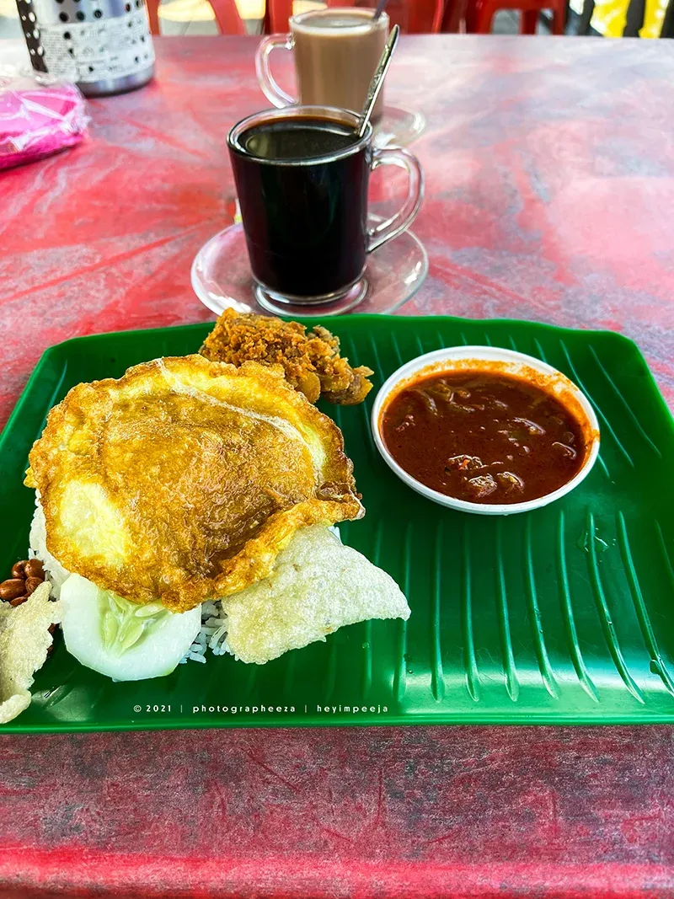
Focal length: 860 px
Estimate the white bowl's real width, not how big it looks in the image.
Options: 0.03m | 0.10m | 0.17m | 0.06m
0.10m
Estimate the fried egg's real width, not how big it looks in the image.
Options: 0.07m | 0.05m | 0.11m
0.11m
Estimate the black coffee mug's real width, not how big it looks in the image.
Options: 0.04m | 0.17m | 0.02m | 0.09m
0.09m
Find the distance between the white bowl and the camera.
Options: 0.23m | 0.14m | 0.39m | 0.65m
0.39m
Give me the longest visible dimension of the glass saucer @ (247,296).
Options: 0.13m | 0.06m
0.13m
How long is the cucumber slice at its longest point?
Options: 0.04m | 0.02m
0.04m
